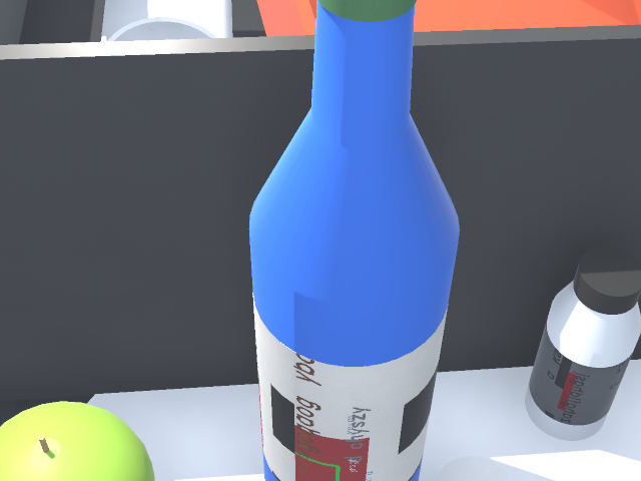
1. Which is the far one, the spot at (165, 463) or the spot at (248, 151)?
The spot at (165, 463).
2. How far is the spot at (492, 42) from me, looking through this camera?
Roughly 38.3 centimeters.
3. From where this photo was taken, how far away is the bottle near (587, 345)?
Roughly 46.0 centimeters.
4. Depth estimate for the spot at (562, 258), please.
Roughly 48.1 centimeters.
